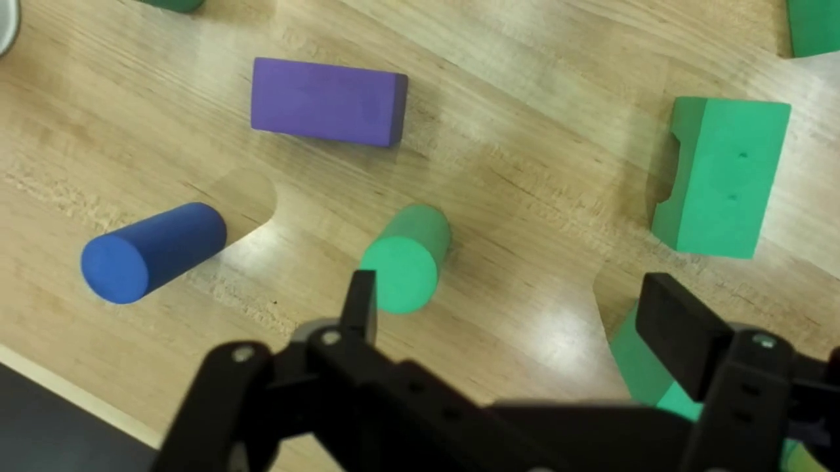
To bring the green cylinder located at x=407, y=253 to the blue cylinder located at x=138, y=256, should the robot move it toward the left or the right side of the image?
left

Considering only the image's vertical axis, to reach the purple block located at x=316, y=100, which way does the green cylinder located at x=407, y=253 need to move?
up

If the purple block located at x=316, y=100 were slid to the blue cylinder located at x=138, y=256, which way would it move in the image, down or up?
down

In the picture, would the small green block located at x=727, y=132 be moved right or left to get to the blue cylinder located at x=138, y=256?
left

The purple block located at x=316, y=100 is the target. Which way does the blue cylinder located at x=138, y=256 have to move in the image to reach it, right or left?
right

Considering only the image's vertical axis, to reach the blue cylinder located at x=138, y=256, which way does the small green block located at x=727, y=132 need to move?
down

